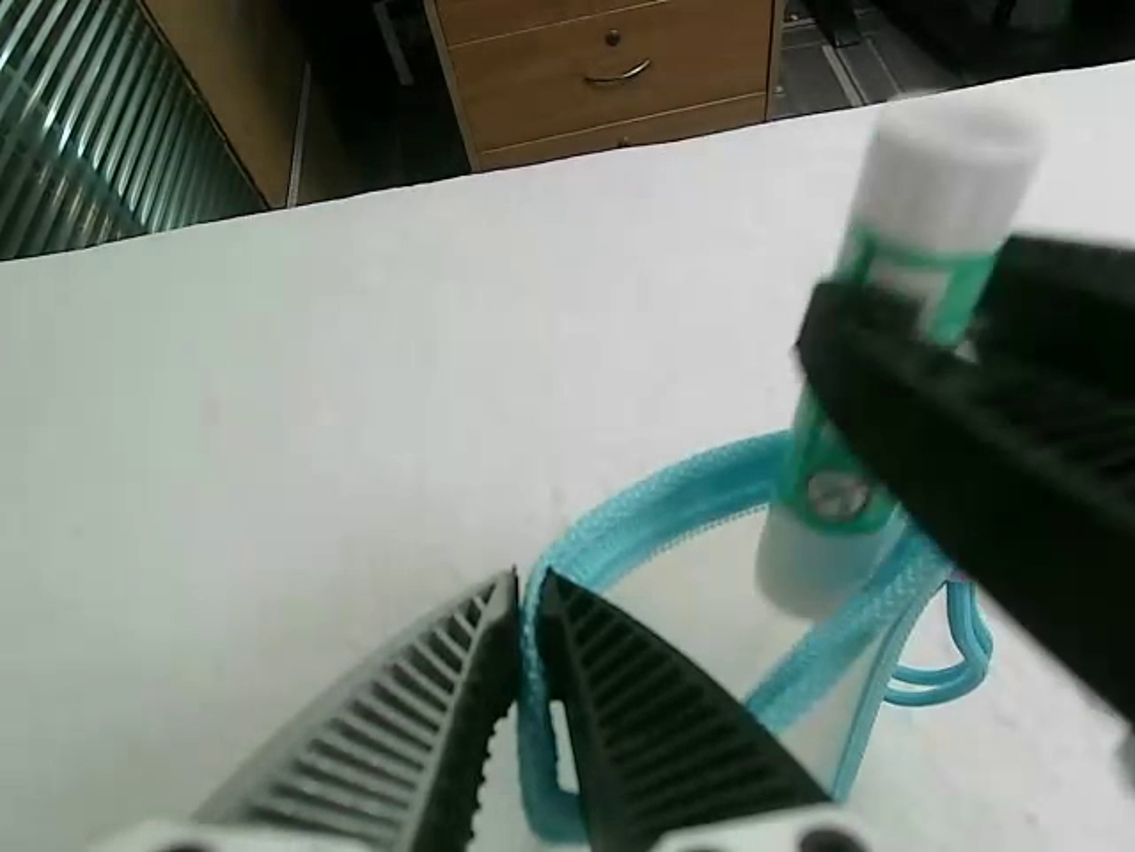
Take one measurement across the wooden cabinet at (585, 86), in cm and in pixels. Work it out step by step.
True span ≈ 49.4 cm
Endpoints: (449, 86), (772, 86)
Span in pixels = 772 - 449 = 323 px
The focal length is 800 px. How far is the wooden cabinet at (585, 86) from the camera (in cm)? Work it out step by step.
Distance = focal length * true span / span in pixels = 800 * 49.4 / 323 = 122.4 cm
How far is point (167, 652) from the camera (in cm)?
33.6
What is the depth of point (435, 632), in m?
0.114
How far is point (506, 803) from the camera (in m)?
0.291
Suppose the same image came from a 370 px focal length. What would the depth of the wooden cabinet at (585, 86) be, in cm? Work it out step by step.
Distance = focal length * true span / span in pixels = 370 * 49.4 / 323 = 56.6 cm
